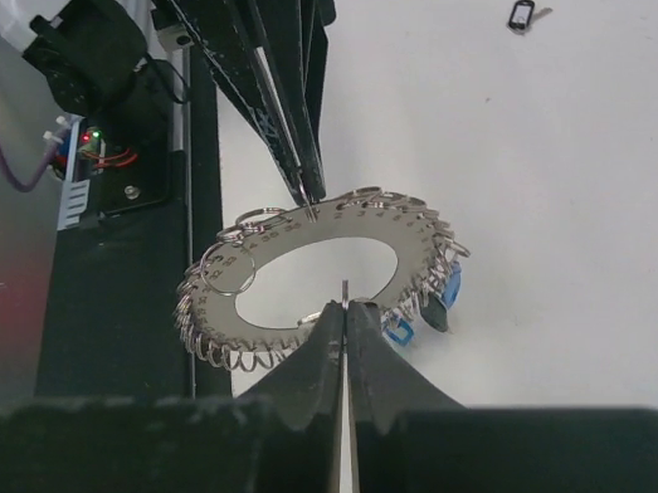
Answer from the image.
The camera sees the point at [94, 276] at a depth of 17.7 inches.
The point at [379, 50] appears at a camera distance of 20.9 inches.
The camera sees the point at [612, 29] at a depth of 19.2 inches.
